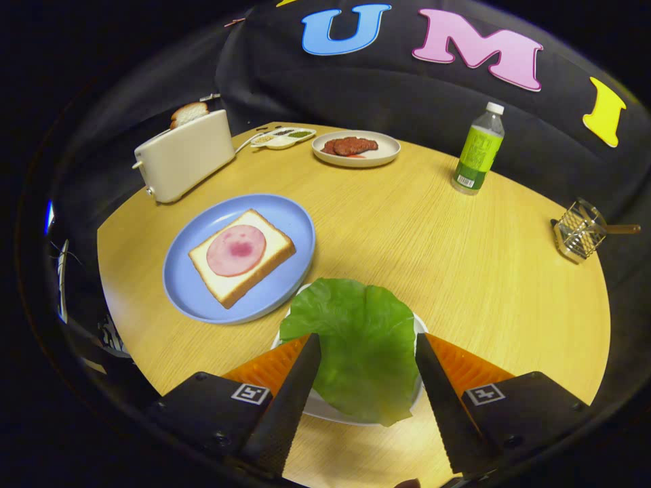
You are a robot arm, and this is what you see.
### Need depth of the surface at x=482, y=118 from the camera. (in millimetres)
About 248 millimetres

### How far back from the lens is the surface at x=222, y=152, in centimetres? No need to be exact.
About 43 centimetres

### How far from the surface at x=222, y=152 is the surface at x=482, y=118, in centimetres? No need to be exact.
About 53 centimetres

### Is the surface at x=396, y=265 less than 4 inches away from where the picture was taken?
No

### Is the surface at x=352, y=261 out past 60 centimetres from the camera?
No

